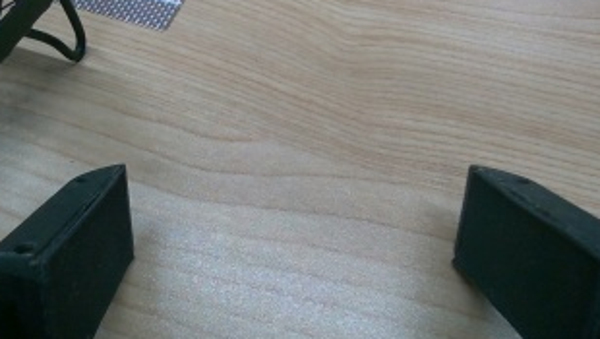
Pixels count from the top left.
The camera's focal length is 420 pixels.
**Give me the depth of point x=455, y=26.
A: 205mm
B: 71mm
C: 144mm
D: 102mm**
C: 144mm

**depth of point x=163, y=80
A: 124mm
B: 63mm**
A: 124mm

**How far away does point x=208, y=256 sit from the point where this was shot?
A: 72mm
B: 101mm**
B: 101mm

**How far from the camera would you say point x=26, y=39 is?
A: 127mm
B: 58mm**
A: 127mm

